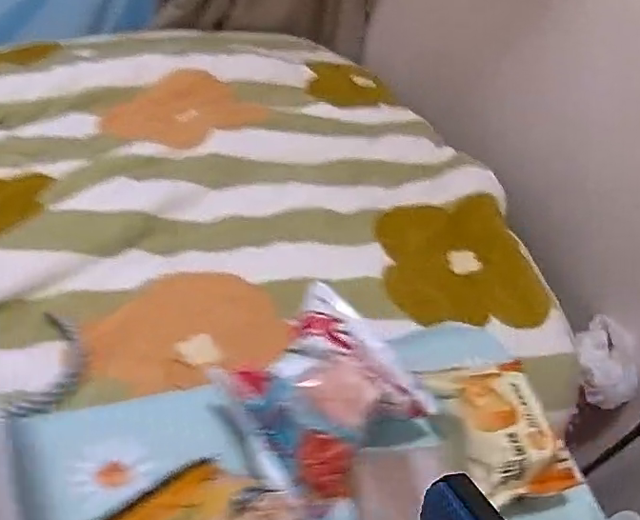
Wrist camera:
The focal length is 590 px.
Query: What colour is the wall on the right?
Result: Greyish beige
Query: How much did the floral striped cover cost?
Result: The photo can't show its price.
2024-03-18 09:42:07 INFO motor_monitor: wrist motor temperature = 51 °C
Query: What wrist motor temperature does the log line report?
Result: 51 °C
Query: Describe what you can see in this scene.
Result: A bed or similar padded surface is covered with a striped fabric patterned with large flowers. Several snack-like packets lie on a light blue surface at the front, and a crumpled white plastic bag sits near the plain wall on the right.
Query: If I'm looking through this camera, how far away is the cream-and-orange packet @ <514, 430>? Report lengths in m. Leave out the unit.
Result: 0.364
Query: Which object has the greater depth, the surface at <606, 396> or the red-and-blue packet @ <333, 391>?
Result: surface at <606, 396>
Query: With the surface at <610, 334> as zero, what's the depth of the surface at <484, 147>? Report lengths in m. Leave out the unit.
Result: 0.268
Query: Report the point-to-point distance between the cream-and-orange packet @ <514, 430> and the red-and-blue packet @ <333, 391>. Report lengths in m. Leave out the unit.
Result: 0.135
